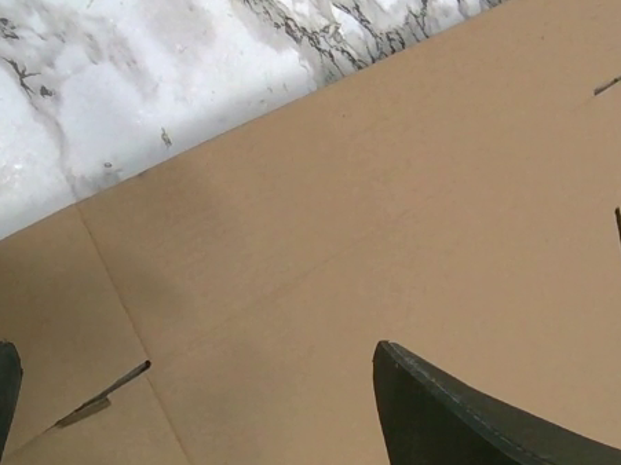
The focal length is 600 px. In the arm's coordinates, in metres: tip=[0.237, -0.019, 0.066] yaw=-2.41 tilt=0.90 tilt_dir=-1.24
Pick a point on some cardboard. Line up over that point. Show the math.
Cardboard: pixel (507, 207)
Spot straight below the gripper: (130, 328)
Offset right in the picture ≈ 0.179 m
Offset up in the picture ≈ 0.044 m
Picture right, in the arm's axes = (cos(yaw), sin(yaw)) = (cos(-2.41), sin(-2.41)) = (-0.744, -0.668)
Picture up, in the arm's axes = (-sin(yaw), cos(yaw)) = (0.668, -0.744)
Move = offset right × picture right + offset up × picture up = 0.179 × (-0.744, -0.668) + 0.044 × (0.668, -0.744) = (-0.104, -0.152) m
New position = tip + move = (0.237, -0.019) + (-0.104, -0.152) = (0.133, -0.171) m
Distance to move = √((-0.104)² + (-0.152)²) = 0.184 m
Lined up before the move (within 0.02 m)? 0.184 ≥ 0.02, so no
